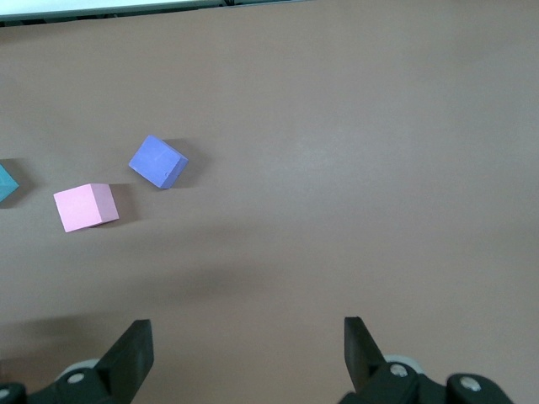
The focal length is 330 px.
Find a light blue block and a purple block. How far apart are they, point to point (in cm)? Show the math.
Light blue block: at (4, 183), depth ≈ 51.8 cm
Purple block: at (157, 162), depth ≈ 49.1 cm
Offset across the image ≈ 25.9 cm
Depth offset = 51.8 - 49.1 = 2.7 cm
Straight-line distance = sqrt(offset across the image^2 + depth offset^2) = sqrt(25.9^2 + 2.7^2) = 26.0 cm
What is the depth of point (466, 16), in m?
0.55
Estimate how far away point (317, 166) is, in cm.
55.6
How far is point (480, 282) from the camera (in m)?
0.57
